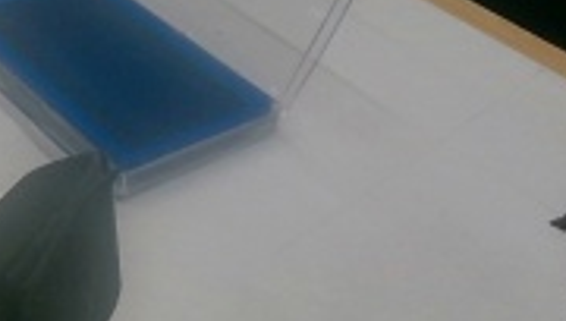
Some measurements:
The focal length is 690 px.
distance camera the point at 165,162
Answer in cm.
26.1 cm
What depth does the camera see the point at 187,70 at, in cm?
30.7 cm
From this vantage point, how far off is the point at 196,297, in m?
0.226 m
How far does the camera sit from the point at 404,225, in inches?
11.2 in
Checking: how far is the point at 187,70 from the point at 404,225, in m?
0.117 m
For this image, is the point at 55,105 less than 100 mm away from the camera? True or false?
false
